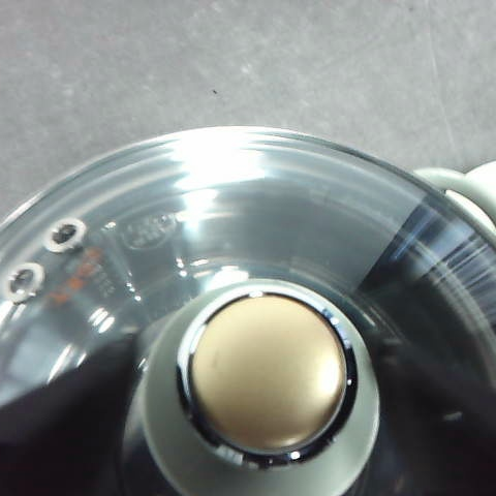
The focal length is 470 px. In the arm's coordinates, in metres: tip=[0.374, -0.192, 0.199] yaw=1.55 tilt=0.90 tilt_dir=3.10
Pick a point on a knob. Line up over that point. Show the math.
Knob: pixel (269, 377)
Spot straight below the gripper: (255, 343)
Offset right in the picture ≈ 0.001 m
Offset up in the picture ≈ -0.023 m
Picture right, in the arm's axes = (cos(yaw), sin(yaw)) = (cos(1.55), sin(1.55)) = (0.021, 1.000)
Picture up, in the arm's axes = (-sin(yaw), cos(yaw)) = (-1.000, 0.021)
Move = offset right × picture right + offset up × picture up = 0.001 × (0.021, 1.000) + (-0.023) × (-1.000, 0.021) = (0.023, 0.001) m
New position = tip + move = (0.374, -0.192) + (0.023, 0.001) = (0.397, -0.191) m
Length of the move = √(0.023² + 0.001²) = 0.023 m
Lined up already (within 0.02 m)? 0.023 ≥ 0.02, so no
